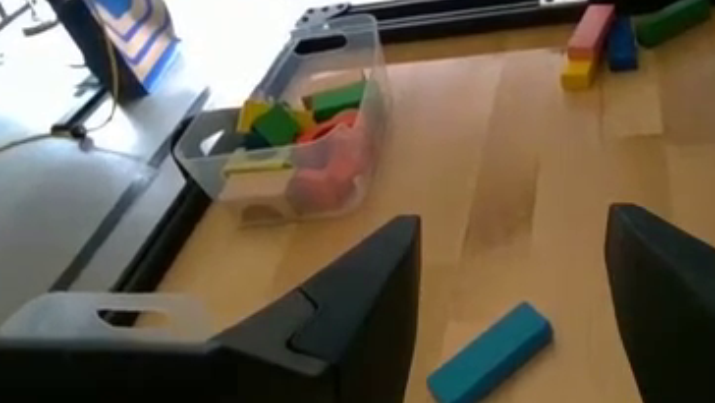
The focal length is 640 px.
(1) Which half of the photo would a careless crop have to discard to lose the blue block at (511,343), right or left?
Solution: right
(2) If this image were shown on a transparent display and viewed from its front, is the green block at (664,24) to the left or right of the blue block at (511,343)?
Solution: right
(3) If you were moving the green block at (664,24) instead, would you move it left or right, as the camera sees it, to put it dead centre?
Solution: left
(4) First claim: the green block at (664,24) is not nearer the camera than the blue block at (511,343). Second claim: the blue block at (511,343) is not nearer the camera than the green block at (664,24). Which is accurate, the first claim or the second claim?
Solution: the first claim
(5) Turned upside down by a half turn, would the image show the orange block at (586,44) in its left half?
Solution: yes
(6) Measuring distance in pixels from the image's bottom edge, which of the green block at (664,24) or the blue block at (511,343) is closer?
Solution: the blue block
